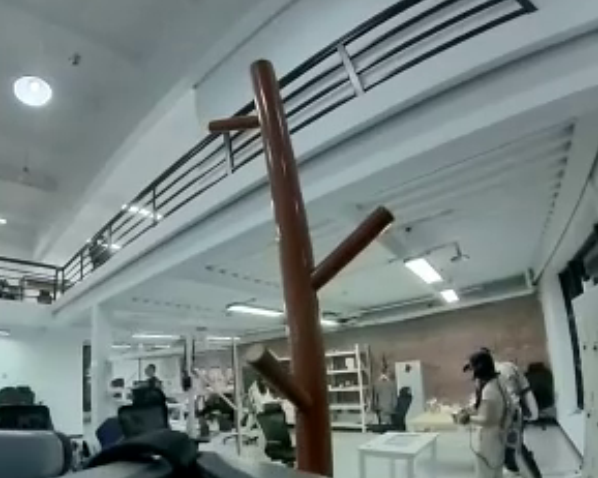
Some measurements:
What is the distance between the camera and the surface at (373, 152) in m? 1.97 m
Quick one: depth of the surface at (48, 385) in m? 4.78 m
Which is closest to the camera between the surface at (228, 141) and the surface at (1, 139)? The surface at (228, 141)
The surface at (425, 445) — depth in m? 2.71 m
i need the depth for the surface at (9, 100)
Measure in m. 3.69 m
